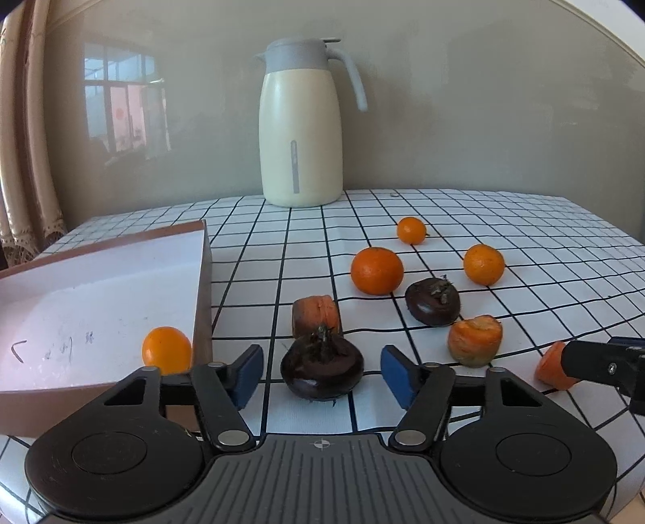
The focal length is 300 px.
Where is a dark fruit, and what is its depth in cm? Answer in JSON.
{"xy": [321, 372], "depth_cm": 14.9}
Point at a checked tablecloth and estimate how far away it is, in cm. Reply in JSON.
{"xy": [524, 226], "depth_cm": 37.8}
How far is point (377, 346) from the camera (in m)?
0.193
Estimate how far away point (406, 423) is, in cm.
6.6
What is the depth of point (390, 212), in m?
0.422
